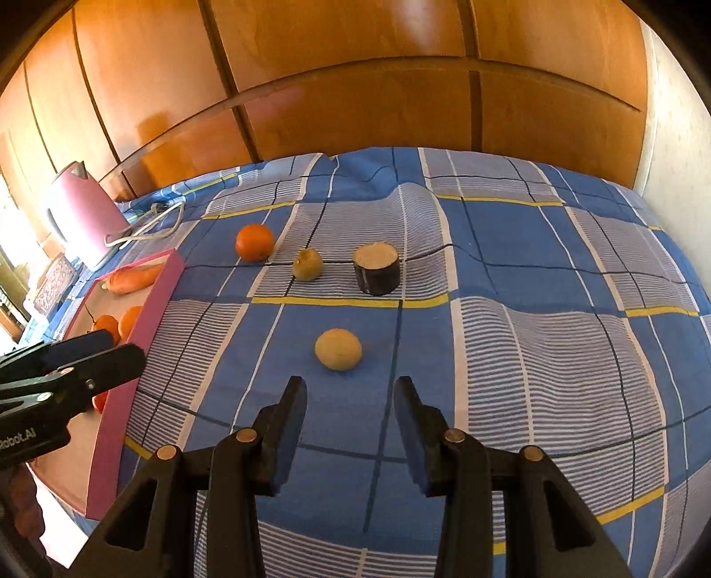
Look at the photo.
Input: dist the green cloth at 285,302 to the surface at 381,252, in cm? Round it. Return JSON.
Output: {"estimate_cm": null}
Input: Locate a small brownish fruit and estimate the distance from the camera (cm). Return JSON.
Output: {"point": [308, 265], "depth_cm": 22}
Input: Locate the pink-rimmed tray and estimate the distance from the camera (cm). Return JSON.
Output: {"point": [156, 294], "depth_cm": 23}
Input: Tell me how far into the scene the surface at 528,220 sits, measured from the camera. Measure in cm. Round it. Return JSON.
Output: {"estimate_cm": 23}
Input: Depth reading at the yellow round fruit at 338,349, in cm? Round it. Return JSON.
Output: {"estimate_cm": 16}
